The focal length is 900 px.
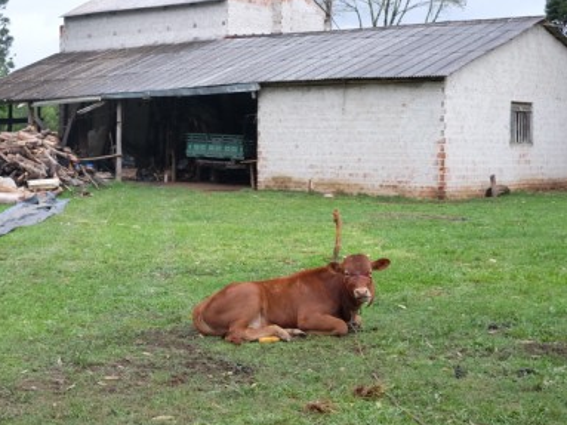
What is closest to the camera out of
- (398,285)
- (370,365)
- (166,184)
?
(370,365)

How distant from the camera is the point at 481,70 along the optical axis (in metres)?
21.2

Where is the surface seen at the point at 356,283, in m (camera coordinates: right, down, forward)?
(0.55, 0.54, 6.87)

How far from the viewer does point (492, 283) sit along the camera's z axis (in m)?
9.37

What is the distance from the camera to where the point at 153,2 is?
33.6m

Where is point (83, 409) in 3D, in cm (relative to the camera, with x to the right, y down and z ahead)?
(-117, 115, 526)

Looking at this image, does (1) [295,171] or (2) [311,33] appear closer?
(1) [295,171]

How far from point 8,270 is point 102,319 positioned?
10.1ft

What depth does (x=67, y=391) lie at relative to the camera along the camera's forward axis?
5629 millimetres

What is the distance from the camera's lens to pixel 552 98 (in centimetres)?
2408

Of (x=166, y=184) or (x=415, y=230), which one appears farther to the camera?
(x=166, y=184)

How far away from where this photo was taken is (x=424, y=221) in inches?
619

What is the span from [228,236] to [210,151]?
41.3 ft

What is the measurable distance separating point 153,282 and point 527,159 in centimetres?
1562

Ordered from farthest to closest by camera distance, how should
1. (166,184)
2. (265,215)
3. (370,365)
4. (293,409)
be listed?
(166,184) → (265,215) → (370,365) → (293,409)

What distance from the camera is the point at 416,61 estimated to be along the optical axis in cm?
2112

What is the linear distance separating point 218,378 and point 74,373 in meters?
0.97

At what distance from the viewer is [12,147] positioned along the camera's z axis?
23672mm

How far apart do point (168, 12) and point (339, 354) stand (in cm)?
2804

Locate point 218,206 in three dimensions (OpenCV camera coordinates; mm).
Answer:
(-1369, -125, 18875)

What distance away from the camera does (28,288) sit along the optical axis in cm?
916

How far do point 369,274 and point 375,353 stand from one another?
0.67 metres

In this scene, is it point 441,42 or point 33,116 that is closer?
point 441,42
